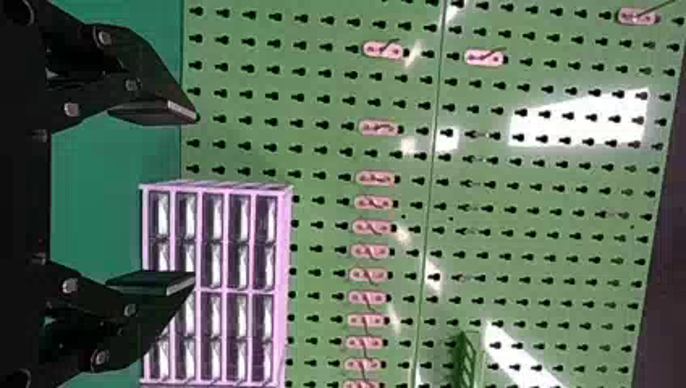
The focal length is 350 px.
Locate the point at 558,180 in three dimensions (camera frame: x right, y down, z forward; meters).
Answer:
(0.451, -0.033, 0.722)

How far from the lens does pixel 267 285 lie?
0.557 metres

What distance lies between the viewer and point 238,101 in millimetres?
675

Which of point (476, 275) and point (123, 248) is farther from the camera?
point (476, 275)

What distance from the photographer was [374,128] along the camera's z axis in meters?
0.695

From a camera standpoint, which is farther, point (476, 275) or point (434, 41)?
point (476, 275)

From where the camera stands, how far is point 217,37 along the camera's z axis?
662 millimetres

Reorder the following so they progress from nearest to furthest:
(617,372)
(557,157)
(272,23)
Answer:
1. (272,23)
2. (557,157)
3. (617,372)

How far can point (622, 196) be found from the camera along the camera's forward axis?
73.1 cm

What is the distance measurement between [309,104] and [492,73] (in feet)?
1.210

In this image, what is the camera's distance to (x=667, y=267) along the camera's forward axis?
0.826 metres

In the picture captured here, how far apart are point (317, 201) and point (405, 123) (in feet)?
0.774

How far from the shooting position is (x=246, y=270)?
1.822 feet

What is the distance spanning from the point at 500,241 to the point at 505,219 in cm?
4.9

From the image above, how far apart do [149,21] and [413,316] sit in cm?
72.7

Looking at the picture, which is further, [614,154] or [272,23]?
[614,154]

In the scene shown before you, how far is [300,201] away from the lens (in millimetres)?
703

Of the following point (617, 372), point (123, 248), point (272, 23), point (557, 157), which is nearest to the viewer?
point (123, 248)

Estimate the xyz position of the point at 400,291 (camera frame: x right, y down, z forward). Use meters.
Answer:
(0.122, 0.201, 0.732)

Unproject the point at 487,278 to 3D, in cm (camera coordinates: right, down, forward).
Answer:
(30.9, 17.5, 73.8)

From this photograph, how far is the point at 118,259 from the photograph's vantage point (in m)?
0.493

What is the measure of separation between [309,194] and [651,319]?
0.885 metres

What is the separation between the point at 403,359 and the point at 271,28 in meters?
0.730
